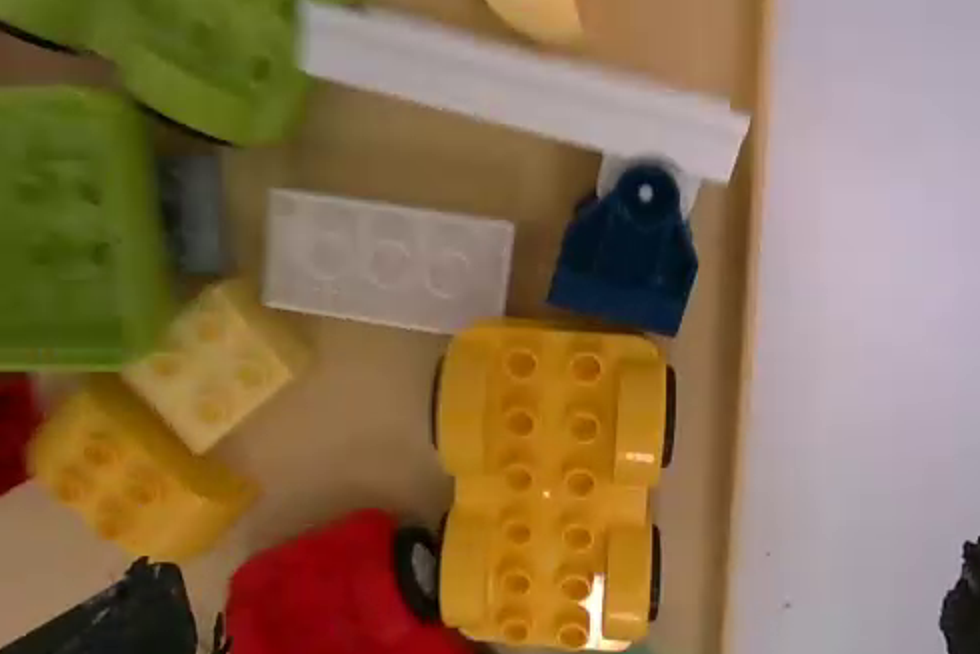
1. After turning the picture upside down, would the dark blue block near (629, 261) end up nearer the top edge than the black wheel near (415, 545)?
No.
2. If this photo were mirrored left-to-right, would the black wheel appear on the left or right of the dark blue block near (629, 261)?
Right.
3. Scanning the photo bottom row first and moving up, which gets encountered earlier, the small yellow block near (229, 355) or the black wheel?
The black wheel.
4. Is there more horizontal room between the small yellow block near (229, 355) and the left edge of the photo than between it and the right edge?
No.
5. Put a dot at the midpoint of the dark blue block near (629, 261) and the black wheel: is the black wheel to the dot's left or right?
Left.
